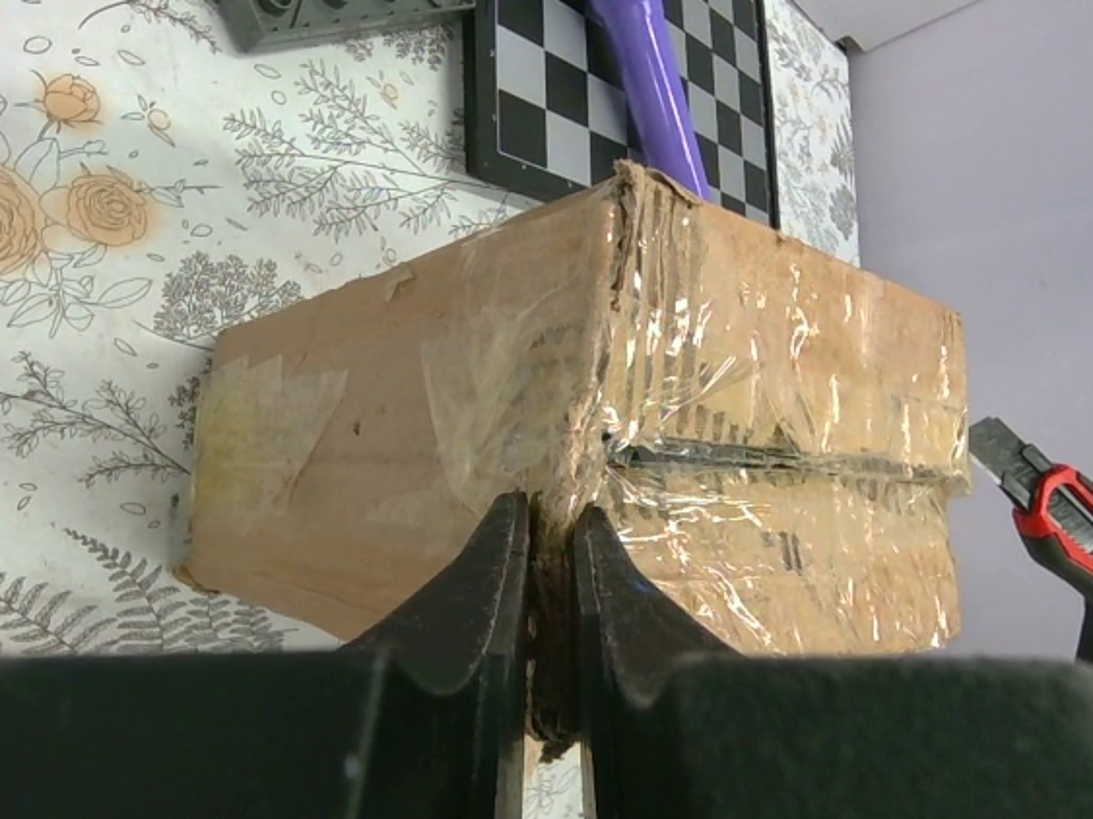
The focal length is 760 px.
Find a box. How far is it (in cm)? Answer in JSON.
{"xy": [635, 352], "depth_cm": 14.2}
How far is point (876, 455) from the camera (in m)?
0.205
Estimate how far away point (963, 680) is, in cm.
3.3
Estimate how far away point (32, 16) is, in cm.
26.5
